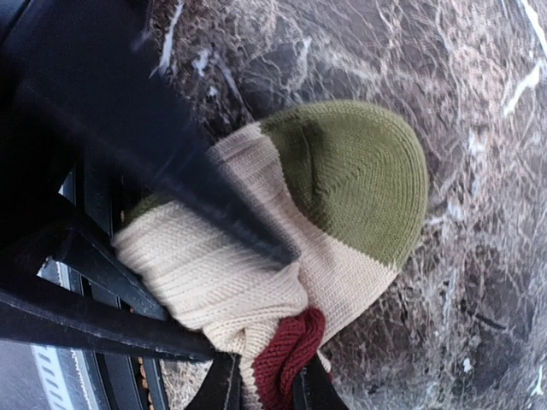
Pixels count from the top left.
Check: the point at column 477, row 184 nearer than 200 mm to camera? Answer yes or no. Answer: yes
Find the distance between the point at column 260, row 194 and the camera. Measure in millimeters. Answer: 95 mm
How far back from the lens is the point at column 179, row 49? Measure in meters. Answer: 0.120 m
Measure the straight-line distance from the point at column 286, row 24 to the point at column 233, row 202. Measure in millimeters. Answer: 90 mm
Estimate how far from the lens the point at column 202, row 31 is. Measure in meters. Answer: 0.117 m
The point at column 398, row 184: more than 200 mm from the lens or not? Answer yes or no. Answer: no
